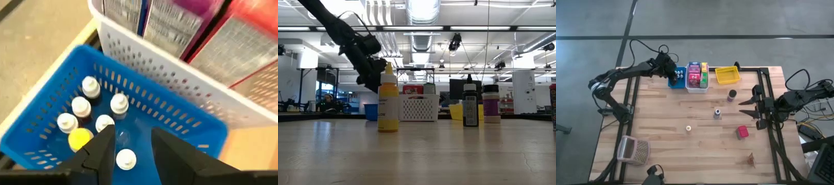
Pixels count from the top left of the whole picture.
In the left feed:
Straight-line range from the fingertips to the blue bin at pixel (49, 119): 98 mm.
